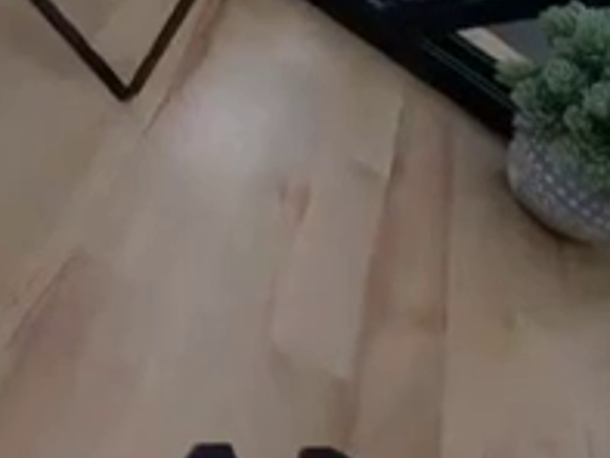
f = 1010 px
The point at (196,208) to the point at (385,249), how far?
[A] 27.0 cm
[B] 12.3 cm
[B]
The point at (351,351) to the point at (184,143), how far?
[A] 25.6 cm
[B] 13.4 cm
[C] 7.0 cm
[B]
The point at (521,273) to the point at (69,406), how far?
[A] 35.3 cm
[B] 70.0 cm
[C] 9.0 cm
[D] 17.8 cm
[A]
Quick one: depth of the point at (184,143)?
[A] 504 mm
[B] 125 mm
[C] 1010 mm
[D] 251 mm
[A]
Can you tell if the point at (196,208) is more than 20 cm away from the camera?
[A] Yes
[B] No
[A]
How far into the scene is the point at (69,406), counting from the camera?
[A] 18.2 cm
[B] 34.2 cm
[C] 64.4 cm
[B]
